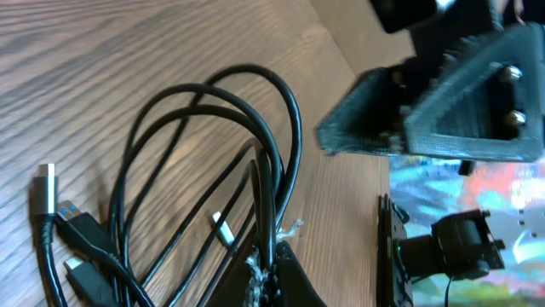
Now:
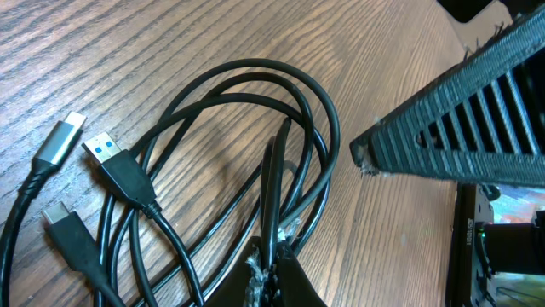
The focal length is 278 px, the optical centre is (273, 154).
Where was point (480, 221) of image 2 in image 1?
[396, 238]
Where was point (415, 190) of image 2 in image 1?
[345, 216]
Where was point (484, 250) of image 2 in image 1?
[400, 260]
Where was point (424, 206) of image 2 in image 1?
[353, 229]
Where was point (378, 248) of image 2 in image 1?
[320, 261]
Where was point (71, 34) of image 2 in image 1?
[90, 91]
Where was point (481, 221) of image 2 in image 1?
[396, 238]
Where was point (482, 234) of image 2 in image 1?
[398, 248]
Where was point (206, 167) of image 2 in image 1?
[187, 191]
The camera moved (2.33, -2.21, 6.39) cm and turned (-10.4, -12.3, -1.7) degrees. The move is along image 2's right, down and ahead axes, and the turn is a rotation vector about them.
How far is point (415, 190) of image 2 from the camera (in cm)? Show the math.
Same point in image 1: (345, 216)
Lens distortion: small
Without the rotation = (345, 216) rotated by (10.4, 12.3, 1.7) degrees = (410, 170)
Shift in y = 170 - 190 = -20 px
Pixels from centre = 170 - 154 = 16 px
Depth = (focal length × move down - pixels from centre × move ahead) / shift = (278 × (-2.21) - 16 × 6.39) / (-20) = (-614.38 - 102.24) / (-20) = -716.62 / (-20) = 35.8 cm
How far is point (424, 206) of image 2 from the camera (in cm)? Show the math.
Same point in image 1: (353, 229)
Lens distortion: small
Without the rotation = (353, 229) rotated by (10.4, 12.3, 1.7) degrees = (417, 184)
Shift in y = 184 - 206 = -22 px
Pixels from centre = 184 - 154 = 30 px
Depth = (focal length × move down - pixels from centre × move ahead) / shift = (278 × (-2.21) - 30 × 6.39) / (-22) = (-614.38 - 191.7) / (-22) = -806.08 / (-22) = 36.6 cm
